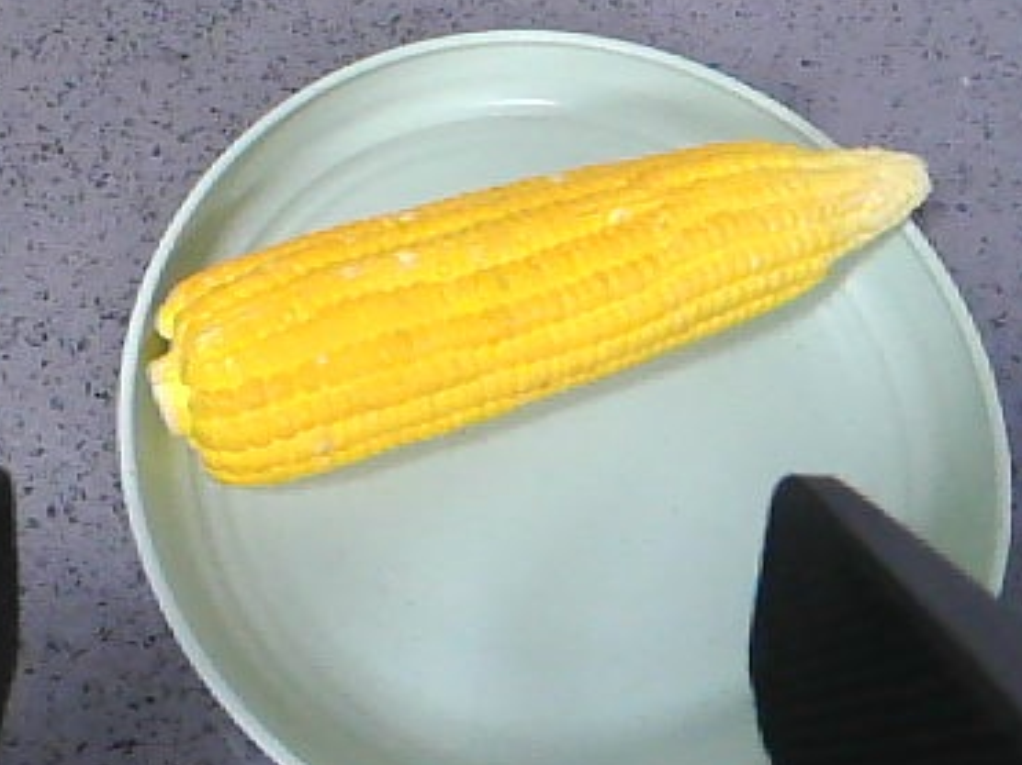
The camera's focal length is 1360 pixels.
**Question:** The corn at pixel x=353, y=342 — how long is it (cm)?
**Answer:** 17.8 centimeters

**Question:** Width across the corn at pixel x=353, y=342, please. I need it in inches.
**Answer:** 1.7 inches

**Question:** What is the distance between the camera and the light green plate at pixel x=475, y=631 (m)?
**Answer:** 0.287 meters

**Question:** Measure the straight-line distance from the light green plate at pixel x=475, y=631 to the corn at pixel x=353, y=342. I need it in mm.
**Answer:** 68 millimeters

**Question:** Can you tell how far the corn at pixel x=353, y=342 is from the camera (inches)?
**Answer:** 10.7 inches

